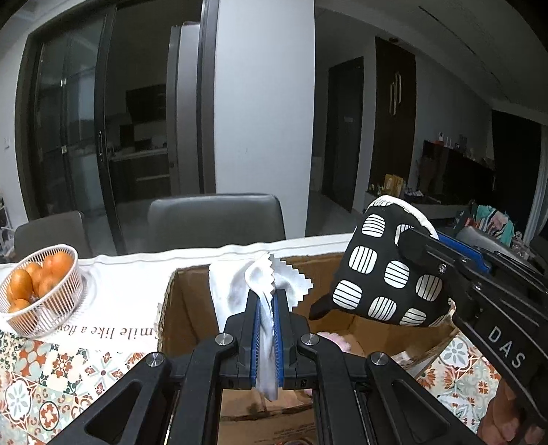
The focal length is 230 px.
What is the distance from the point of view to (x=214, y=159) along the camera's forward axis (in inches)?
48.24

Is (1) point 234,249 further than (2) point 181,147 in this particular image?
No

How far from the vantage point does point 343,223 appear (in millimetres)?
2549

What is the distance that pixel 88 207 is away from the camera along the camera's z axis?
123.5 cm

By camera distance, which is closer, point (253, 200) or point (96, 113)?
point (253, 200)

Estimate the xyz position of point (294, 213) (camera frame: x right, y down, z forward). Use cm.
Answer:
(13.7, -6.1, 149.2)

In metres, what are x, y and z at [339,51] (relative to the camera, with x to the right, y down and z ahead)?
(0.926, -2.418, 2.404)

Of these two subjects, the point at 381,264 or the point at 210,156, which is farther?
the point at 210,156

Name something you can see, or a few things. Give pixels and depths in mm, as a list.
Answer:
- mitt (386, 279): 124 mm
- open cardboard box (181, 312): 195 mm
- white cloth (232, 286): 117 mm
- white runner (122, 283): 386 mm

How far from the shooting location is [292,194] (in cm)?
143.2

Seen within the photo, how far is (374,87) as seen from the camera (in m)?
2.029

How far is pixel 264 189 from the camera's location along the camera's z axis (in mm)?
1376

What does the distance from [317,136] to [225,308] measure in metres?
3.617

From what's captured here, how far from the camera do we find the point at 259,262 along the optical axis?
0.421 ft

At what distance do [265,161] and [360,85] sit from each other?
2022 millimetres

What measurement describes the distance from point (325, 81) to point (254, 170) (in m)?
2.720

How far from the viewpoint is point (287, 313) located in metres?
0.097

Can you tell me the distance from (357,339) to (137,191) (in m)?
3.333
